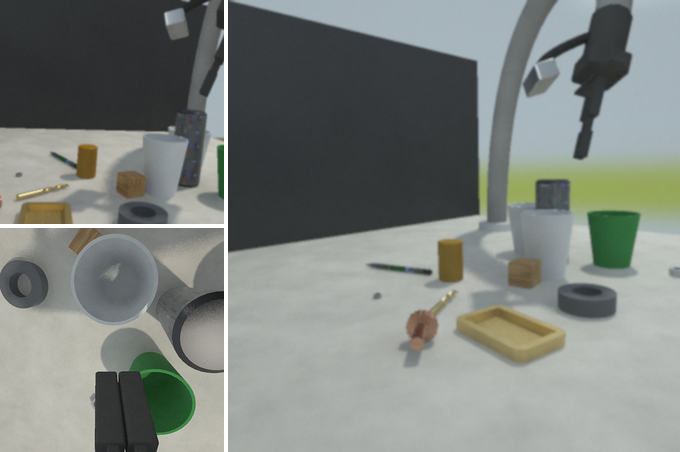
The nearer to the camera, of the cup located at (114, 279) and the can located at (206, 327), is the can.
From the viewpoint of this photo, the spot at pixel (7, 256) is 0.26m away.
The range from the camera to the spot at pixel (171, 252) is 0.23m.
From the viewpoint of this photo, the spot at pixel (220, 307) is 0.12m away.
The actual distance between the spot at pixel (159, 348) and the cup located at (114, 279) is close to 0.11m.
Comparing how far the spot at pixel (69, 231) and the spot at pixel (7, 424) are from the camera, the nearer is the spot at pixel (69, 231).
